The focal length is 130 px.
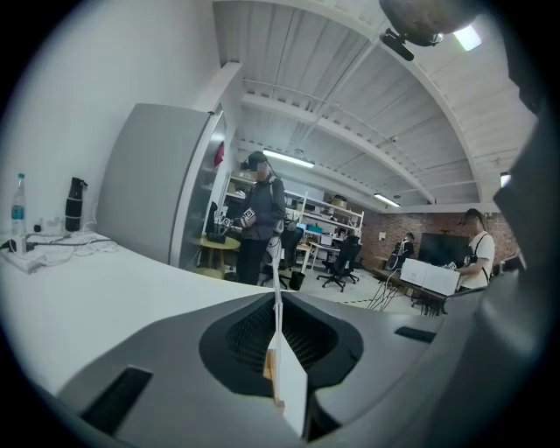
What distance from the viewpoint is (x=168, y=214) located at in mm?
500

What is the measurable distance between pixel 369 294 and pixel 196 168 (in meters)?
3.534

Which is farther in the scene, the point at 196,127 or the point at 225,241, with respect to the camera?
the point at 225,241

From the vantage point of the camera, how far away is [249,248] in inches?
49.59

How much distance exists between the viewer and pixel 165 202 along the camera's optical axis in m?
0.491

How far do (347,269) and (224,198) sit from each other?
3284 millimetres

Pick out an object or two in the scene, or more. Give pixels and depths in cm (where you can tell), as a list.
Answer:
- person (261, 210): 122.7 cm
- card (291, 381)

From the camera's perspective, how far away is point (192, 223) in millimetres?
665

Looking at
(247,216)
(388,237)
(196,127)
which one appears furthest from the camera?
(388,237)

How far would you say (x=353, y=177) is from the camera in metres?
3.655

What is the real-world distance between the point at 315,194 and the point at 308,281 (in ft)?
9.371

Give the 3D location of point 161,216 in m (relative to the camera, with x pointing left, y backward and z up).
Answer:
(0.545, -0.488, 0.036)

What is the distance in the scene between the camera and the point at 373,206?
4.390 metres

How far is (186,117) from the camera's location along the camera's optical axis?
47.7 cm

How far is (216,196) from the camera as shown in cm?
275.5

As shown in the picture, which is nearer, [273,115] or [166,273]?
[166,273]

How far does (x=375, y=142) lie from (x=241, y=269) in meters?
3.077

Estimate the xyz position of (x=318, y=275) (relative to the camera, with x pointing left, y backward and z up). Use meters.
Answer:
(-0.918, -3.024, -1.226)
